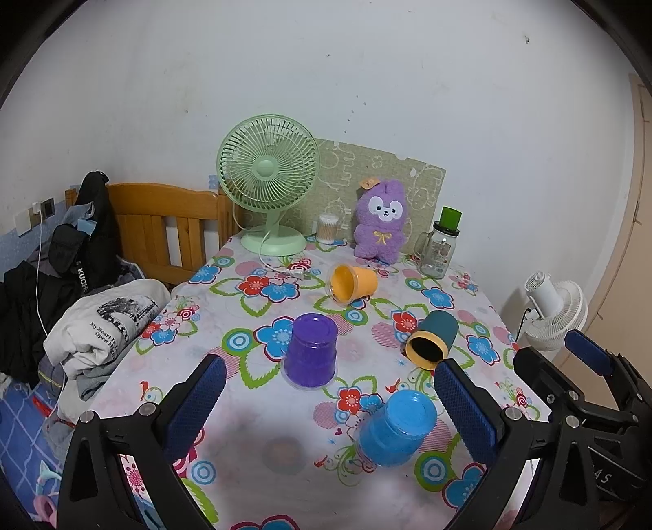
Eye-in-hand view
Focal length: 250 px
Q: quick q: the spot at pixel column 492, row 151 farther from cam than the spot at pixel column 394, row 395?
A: Yes
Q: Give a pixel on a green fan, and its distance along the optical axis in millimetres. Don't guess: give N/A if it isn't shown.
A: column 268, row 179, 462 mm
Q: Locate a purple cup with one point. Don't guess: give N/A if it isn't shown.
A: column 311, row 348
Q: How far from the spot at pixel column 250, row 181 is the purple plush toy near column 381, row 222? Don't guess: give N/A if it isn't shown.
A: 336 mm
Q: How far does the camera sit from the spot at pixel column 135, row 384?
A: 238 mm
